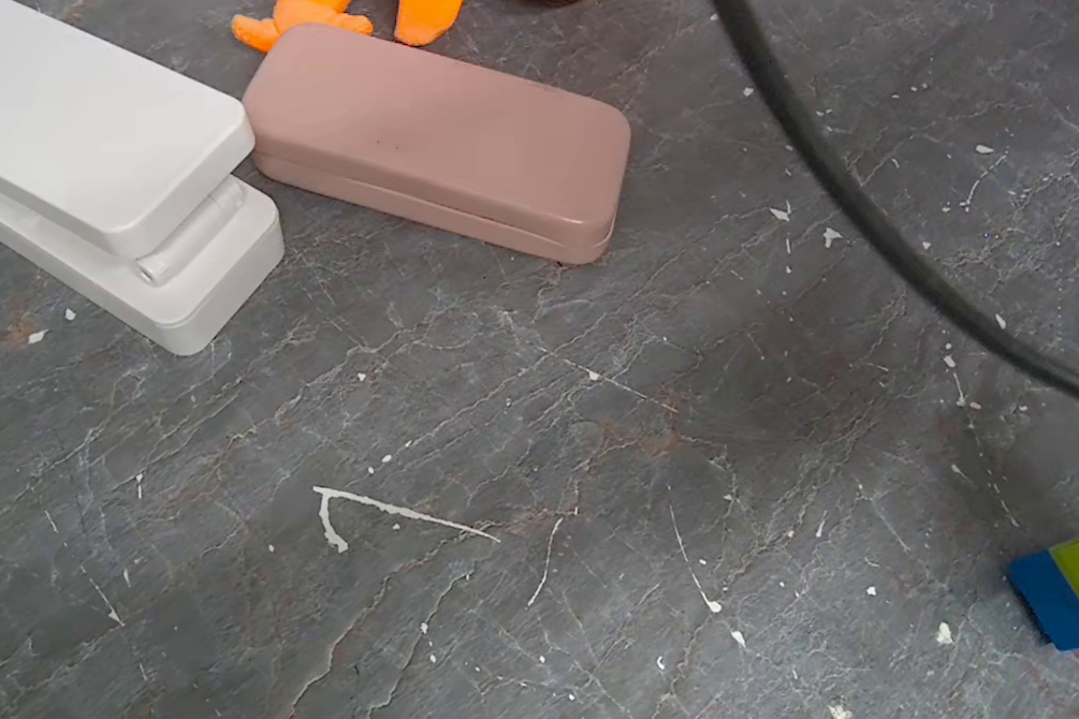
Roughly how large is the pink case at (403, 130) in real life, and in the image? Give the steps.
Physical size ≈ 15.7 cm
Opposite edges: (251, 86), (619, 193)
Apparent size = √((619 - 251)² + (193 - 86)²) = 383 px
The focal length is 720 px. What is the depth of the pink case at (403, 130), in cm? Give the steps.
Depth = focal length × physical size / apparent size = 720 × 15.7 / 383 = 29.5 cm
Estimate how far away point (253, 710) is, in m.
0.228
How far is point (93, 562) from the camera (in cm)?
24.3
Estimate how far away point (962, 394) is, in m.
0.299
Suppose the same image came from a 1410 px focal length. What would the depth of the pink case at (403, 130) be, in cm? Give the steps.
Depth = focal length × physical size / apparent size = 1410 × 15.7 / 383 = 57.8 cm
